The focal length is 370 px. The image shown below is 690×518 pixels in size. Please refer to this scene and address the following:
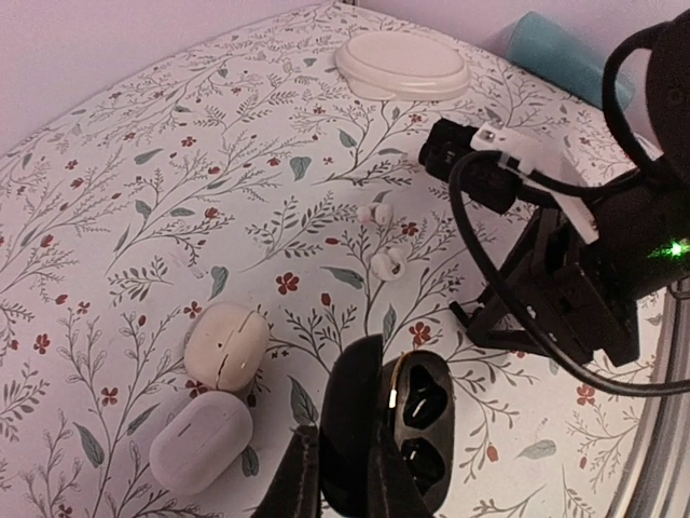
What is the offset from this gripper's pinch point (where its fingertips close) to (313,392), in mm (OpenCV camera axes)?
(-18, 30, 114)

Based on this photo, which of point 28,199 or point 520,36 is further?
point 520,36

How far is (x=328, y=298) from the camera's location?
0.806 ft

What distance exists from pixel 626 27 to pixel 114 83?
788 mm

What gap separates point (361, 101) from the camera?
39.5 cm

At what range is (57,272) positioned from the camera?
243 mm

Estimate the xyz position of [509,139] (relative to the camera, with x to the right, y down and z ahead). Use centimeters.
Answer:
(7.8, -5.3, 15.4)

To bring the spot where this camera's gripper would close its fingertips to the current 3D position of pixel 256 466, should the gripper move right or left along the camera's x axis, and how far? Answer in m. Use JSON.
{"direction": "left", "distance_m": 0.049}

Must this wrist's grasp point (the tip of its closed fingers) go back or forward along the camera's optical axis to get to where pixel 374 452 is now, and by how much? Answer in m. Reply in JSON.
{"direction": "back", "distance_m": 0.017}

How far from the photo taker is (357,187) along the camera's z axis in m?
0.310

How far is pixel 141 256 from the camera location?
0.257m

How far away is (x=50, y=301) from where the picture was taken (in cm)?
22.7

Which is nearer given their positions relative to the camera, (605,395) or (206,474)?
(206,474)

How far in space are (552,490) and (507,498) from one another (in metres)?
0.033

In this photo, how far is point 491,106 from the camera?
0.414 meters

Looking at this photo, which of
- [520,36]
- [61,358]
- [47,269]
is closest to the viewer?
[61,358]

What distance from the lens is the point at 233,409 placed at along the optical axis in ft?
0.585

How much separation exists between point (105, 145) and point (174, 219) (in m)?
0.168

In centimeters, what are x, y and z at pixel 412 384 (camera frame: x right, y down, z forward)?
(2.1, 4.0, 10.6)

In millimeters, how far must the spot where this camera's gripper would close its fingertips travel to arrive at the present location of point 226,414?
106

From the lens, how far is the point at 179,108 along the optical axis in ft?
1.243

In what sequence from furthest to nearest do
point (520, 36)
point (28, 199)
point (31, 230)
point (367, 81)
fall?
point (520, 36) > point (367, 81) > point (28, 199) > point (31, 230)

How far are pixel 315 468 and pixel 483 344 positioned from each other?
17.5 cm

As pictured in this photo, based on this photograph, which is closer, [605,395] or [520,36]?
[605,395]

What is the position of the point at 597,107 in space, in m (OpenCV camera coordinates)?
(0.410, -0.235, 0.460)

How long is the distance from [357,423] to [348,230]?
0.206m
